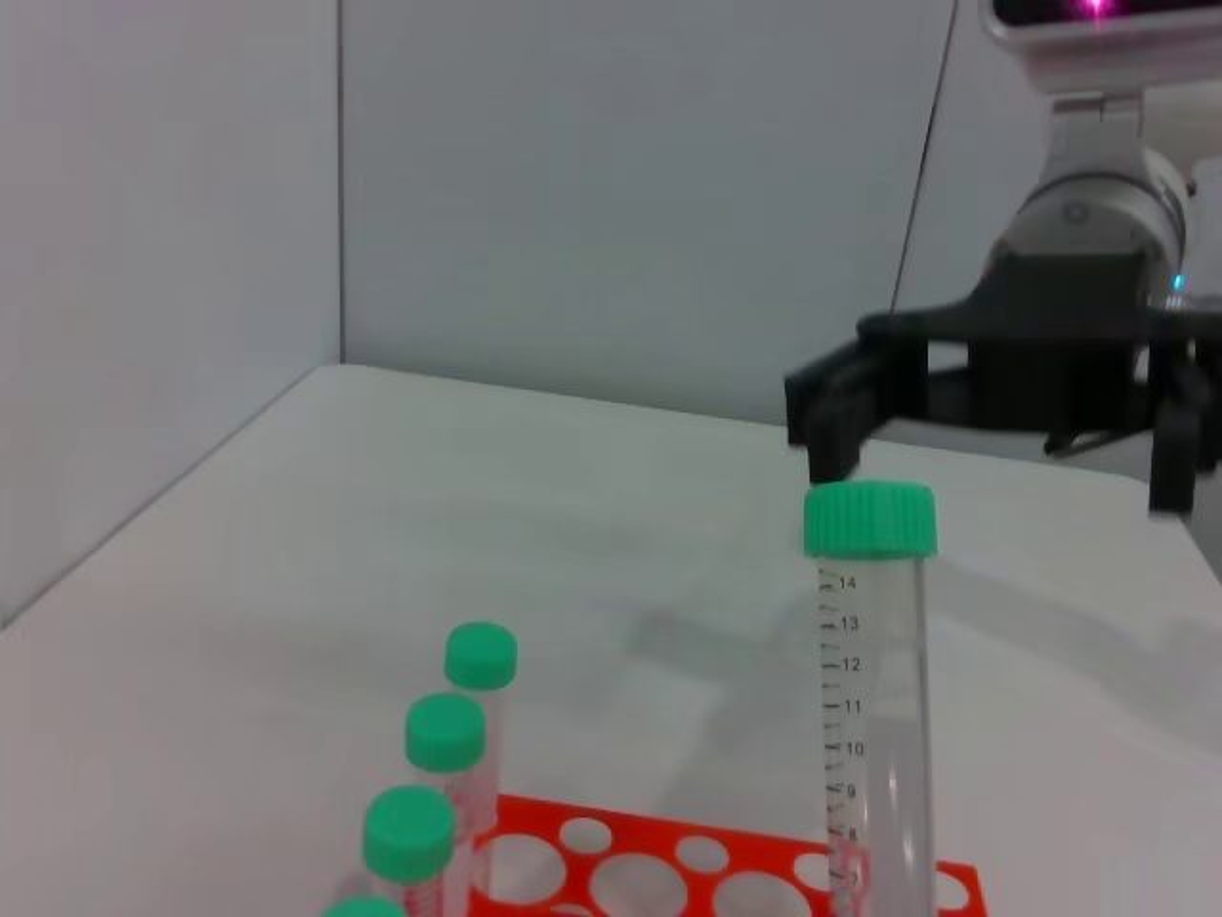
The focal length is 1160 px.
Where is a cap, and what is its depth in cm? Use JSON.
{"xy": [409, 820], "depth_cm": 26.7}
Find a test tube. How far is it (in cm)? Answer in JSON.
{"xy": [447, 736], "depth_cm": 29.6}
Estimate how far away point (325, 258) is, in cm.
81.1
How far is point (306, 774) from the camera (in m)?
0.448
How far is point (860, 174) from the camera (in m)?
0.774
